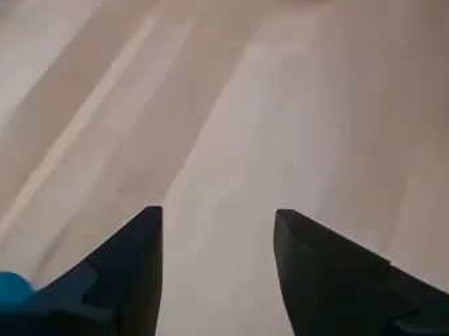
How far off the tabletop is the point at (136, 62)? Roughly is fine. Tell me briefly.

It's 0 mm up.

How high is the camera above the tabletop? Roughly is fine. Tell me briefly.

It's 264 mm up.

